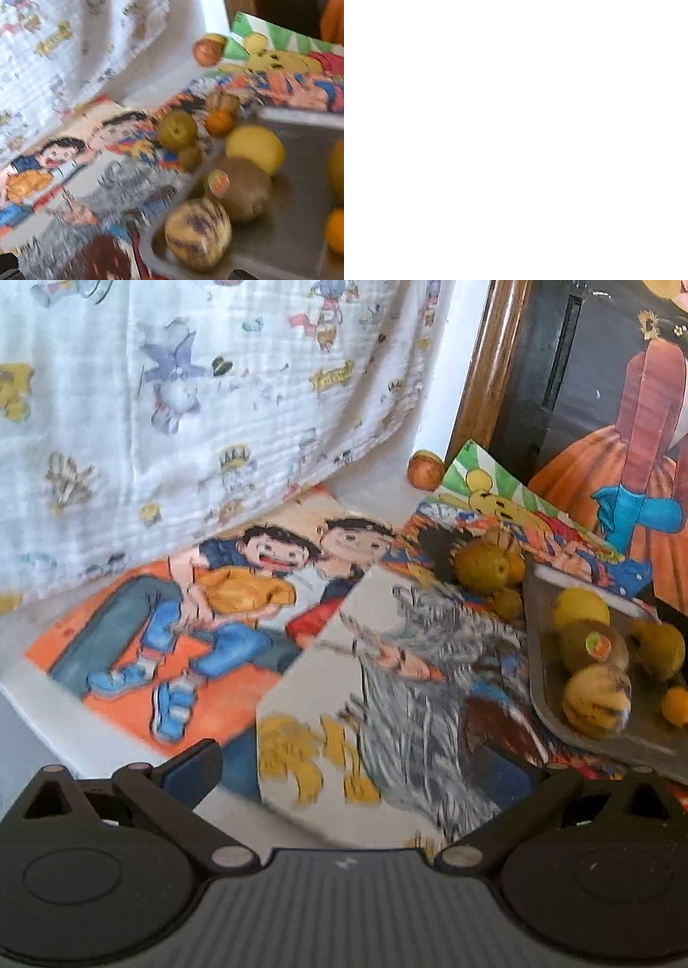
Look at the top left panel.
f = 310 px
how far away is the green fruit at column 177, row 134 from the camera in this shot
36.9 centimetres.
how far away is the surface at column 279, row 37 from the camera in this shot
66.5 centimetres.
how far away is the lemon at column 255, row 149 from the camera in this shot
30.5 centimetres.
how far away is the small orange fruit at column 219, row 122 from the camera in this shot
40.5 centimetres.
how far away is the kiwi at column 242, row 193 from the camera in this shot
25.9 centimetres.
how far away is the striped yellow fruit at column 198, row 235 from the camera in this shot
22.2 centimetres.
